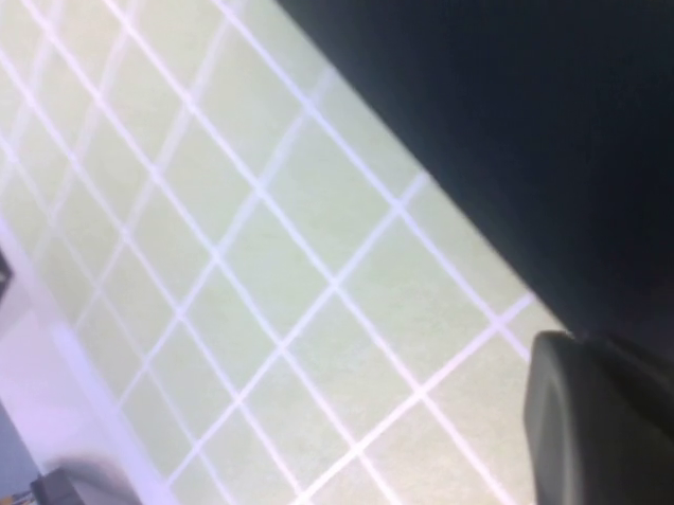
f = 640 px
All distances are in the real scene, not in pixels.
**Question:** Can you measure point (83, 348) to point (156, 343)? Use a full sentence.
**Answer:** The straight-line distance between point (83, 348) and point (156, 343) is 6.6 centimeters.

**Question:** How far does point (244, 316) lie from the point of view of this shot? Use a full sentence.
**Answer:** Seen from the camera, point (244, 316) lies at a depth of 26.9 centimeters.

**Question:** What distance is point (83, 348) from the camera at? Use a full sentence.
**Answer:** Point (83, 348) appears at a camera distance of 35.5 centimeters.

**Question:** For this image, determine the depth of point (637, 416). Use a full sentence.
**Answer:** Point (637, 416) has a depth from the camera of 8.7 centimeters.

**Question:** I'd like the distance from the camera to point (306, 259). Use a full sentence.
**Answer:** The distance from the camera to point (306, 259) is 23.9 centimeters.

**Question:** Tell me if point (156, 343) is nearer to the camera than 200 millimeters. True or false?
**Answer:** False

